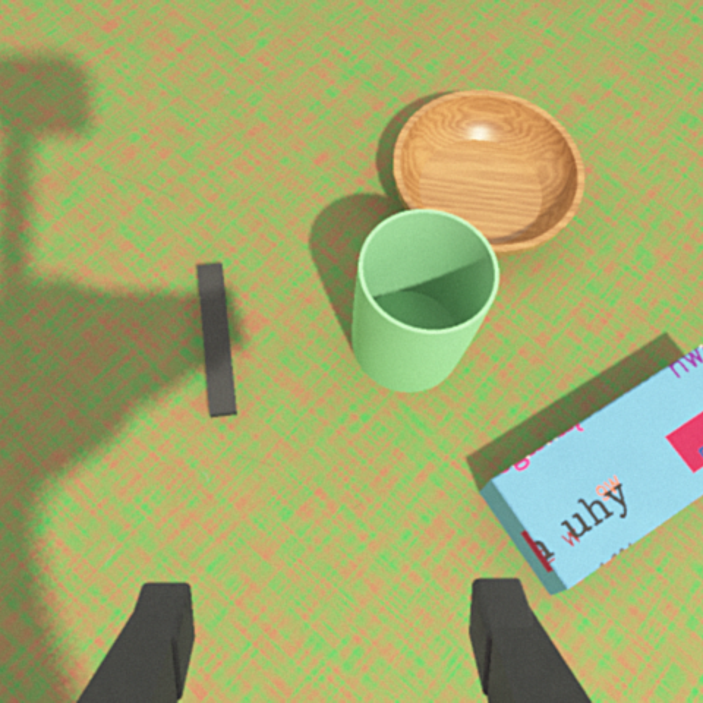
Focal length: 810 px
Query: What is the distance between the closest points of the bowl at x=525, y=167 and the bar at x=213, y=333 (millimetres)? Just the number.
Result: 104
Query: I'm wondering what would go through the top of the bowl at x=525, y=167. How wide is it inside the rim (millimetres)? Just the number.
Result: 100
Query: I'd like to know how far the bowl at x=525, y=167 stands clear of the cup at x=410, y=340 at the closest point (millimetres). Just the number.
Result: 21
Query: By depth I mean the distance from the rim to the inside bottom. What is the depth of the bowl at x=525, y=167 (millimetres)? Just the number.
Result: 23
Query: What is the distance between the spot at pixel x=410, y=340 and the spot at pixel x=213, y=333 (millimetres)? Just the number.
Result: 119
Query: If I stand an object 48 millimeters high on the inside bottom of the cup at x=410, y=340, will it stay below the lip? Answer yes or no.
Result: yes
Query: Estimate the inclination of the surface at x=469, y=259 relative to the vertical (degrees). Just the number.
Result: 1
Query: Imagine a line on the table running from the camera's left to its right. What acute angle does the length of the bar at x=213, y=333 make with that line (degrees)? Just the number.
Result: 82
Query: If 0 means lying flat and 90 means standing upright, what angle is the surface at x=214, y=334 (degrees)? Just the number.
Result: 0
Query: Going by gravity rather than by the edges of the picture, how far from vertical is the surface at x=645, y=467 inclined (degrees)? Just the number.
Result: 90
